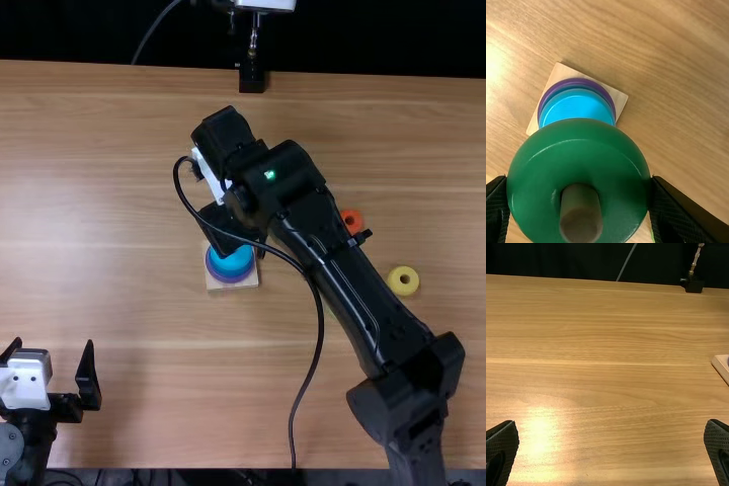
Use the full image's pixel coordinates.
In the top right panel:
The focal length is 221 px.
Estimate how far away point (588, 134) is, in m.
0.08
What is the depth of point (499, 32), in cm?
23.2
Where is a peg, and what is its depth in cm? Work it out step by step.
Location: (581, 215)
Edges: (560, 213), (601, 213)
Apparent size = 601 - 560 = 41 px
Actual size ≈ 1.3 cm
Distance from the camera = focal length × actual size / apparent size = 221 × 1.3 / 41 = 7.0 cm
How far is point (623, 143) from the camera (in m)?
0.08
